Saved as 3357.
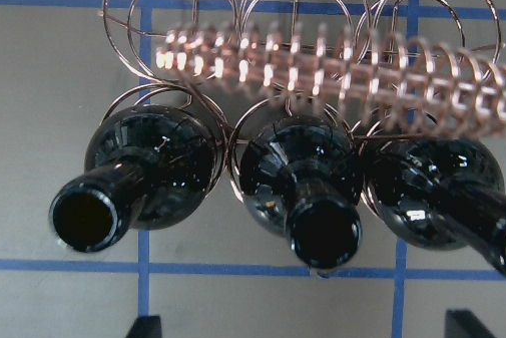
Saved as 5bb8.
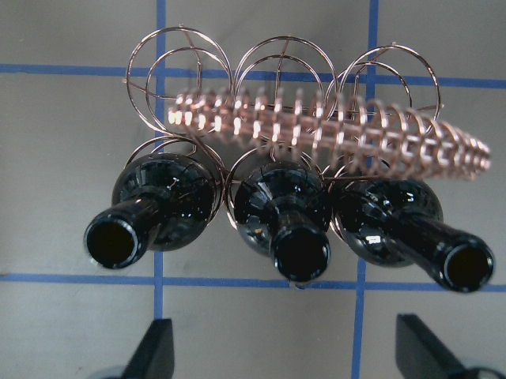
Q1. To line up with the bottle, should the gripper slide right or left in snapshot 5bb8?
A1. left

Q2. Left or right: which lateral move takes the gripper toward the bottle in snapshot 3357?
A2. left

